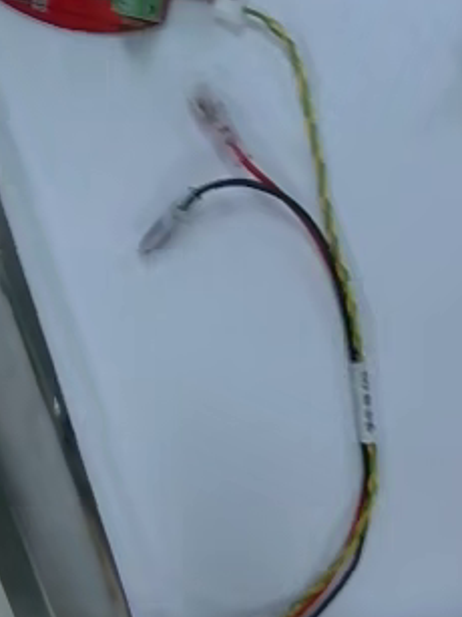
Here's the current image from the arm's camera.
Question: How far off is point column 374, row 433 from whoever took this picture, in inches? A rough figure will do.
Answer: Point column 374, row 433 sits about 9 in away.

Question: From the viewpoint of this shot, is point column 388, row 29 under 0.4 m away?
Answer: yes

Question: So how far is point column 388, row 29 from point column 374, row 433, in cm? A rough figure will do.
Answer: Around 11 cm, point to point.

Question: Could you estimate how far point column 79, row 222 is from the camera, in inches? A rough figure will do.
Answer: Somewhere near 9 in.

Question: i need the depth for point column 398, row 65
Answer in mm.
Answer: That's 208 mm.

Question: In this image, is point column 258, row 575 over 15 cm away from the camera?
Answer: yes

